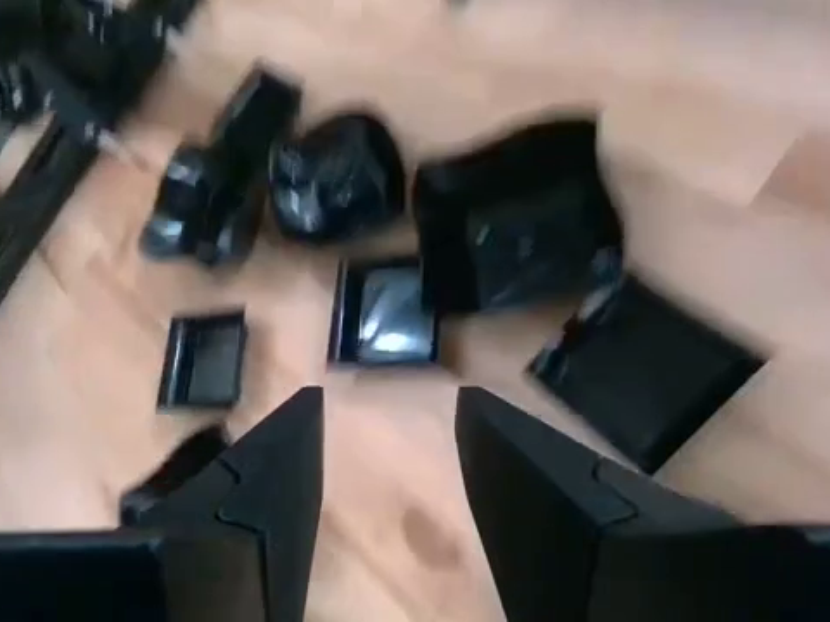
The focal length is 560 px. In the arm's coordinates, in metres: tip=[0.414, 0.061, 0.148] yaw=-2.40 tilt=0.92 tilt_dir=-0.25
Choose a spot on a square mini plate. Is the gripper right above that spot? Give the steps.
Square mini plate: at (204, 355)
Where the gripper would land: (595, 473)
Gap right in the picture ~ -0.216 m
Gap up in the picture ~ 0.083 m
Picture right, in the arm's axes = (cos(yaw), sin(yaw)) = (cos(-2.40), sin(-2.40)) = (-0.737, -0.675)
Picture up, in the arm's axes = (-sin(yaw), cos(yaw)) = (0.675, -0.737)
Move = gap right * picture right + gap up * picture up = -0.216 * (-0.737, -0.675) + 0.083 * (0.675, -0.737) = (0.215, 0.085) m
New position = tip + move = (0.414, 0.061) + (0.215, 0.085) = (0.629, 0.146) m
Distance to move = sqrt(0.215**2 + 0.085**2) = 0.231 m
Lined up (within 0.02 m)? 0.231 >= 0.02, so no
